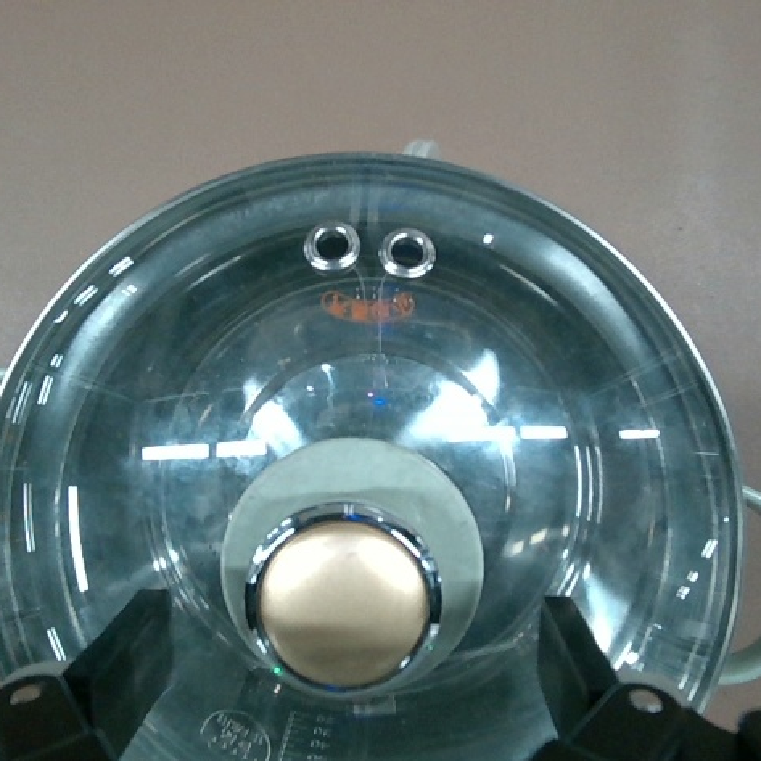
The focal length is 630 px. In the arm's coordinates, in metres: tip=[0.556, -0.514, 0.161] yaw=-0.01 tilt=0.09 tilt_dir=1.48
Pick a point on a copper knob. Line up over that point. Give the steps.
Copper knob: pixel (343, 599)
Going straight down, the gripper lands at: (356, 628)
Gap right in the picture ≈ -0.001 m
Gap up in the picture ≈ 0.018 m
Picture right, in the arm's axes = (cos(yaw), sin(yaw)) = (cos(-0.01), sin(-0.01)) = (1.000, -0.010)
Picture up, in the arm's axes = (-sin(yaw), cos(yaw)) = (0.010, 1.000)
Move = gap right · picture right + gap up · picture up = -0.001 · (1.000, -0.010) + 0.018 · (0.010, 1.000) = (-0.001, 0.018) m
New position = tip + move = (0.556, -0.514) + (-0.001, 0.018) = (0.555, -0.496) m
Distance to move = √((-0.001)² + 0.018²) = 0.018 m
Lined up already (within 0.02 m)? 0.018 < 0.02, so yes
